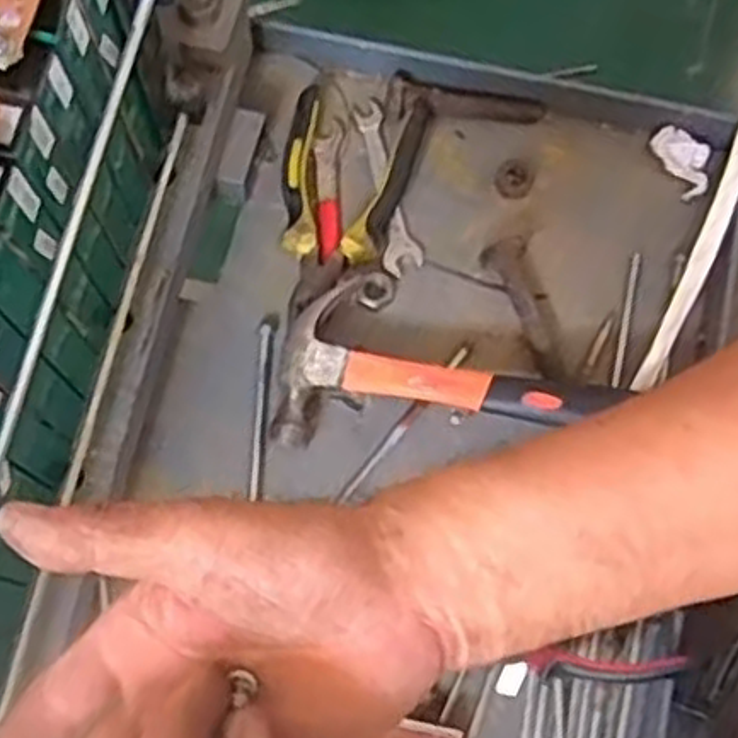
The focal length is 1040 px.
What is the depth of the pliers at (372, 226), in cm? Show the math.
Edges: (426, 94), (291, 314)
Actual span across the line of sight ≈ 19.4 cm
Span in pixels = √((426 - 291)² + (314 - 94)²) = 258 px
Depth = focal length · actual span / span in pixels = 1040 · 19.4 / 258 = 78.2 cm
